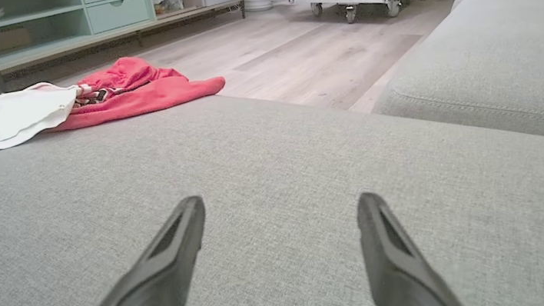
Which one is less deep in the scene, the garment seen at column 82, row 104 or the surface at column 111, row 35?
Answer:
the garment seen at column 82, row 104
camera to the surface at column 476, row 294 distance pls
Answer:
about 19.3 centimeters
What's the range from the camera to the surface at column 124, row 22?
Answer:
about 221.7 centimeters
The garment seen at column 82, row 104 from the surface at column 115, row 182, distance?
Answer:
about 19.8 centimeters
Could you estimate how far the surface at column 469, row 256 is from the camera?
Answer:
about 21.6 centimeters
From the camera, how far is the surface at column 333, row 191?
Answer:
about 28.3 centimeters
